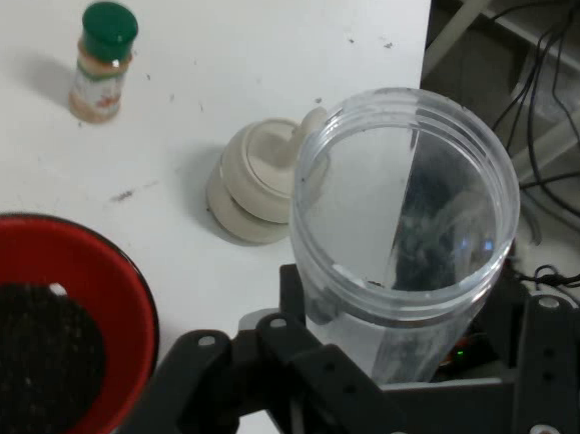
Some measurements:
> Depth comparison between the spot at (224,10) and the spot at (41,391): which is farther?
The spot at (224,10) is further away.
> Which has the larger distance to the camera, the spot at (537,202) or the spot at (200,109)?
The spot at (537,202) lies farther out.
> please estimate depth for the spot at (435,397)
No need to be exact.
About 5 in.
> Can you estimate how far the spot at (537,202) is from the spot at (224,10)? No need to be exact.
roughly 42 in
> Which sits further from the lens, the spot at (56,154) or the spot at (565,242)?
My answer is the spot at (565,242).
